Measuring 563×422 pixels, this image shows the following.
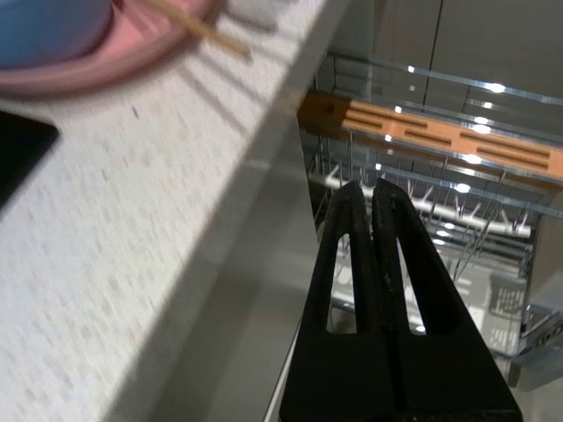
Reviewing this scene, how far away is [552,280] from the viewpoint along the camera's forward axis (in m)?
0.504

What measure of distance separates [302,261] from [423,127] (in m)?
0.228

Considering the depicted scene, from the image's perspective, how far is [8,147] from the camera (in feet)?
0.749

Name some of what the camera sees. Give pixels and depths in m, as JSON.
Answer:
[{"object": "desk", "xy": [87, 249], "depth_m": 0.205}, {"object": "rack", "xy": [460, 187], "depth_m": 0.563}]

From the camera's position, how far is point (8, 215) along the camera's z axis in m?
0.220

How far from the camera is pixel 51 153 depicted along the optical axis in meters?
0.238

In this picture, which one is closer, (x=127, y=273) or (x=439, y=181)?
(x=127, y=273)

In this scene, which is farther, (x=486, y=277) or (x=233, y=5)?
(x=486, y=277)

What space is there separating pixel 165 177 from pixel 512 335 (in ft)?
2.586

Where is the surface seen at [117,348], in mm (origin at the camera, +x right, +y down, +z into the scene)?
(-62, 52, 179)

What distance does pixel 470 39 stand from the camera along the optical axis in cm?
64.4

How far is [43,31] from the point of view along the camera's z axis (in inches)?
8.95

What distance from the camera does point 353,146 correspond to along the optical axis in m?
0.597

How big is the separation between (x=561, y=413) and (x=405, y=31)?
793mm

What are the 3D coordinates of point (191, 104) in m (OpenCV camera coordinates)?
(-0.047, -0.055, 0.245)

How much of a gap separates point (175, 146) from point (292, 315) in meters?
0.347

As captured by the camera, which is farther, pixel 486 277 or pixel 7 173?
pixel 486 277

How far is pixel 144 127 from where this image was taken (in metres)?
0.240
